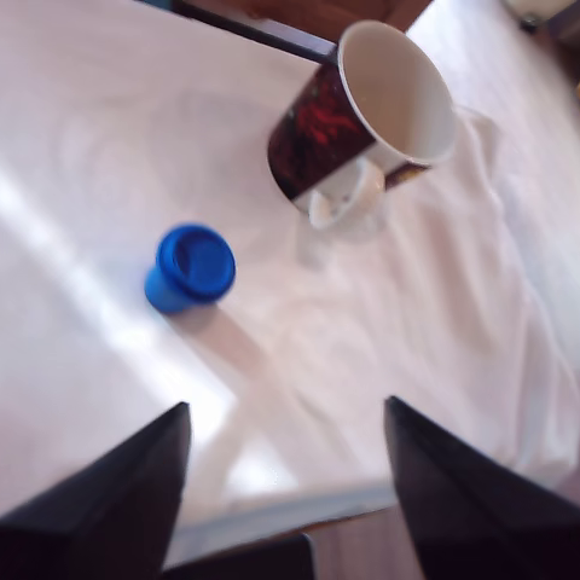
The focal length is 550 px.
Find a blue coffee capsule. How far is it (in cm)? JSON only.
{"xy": [191, 268], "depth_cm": 23.7}
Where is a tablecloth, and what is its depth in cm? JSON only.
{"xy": [453, 278], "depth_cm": 38.2}
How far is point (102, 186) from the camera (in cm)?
27.8
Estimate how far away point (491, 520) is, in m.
0.080
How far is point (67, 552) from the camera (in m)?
0.074
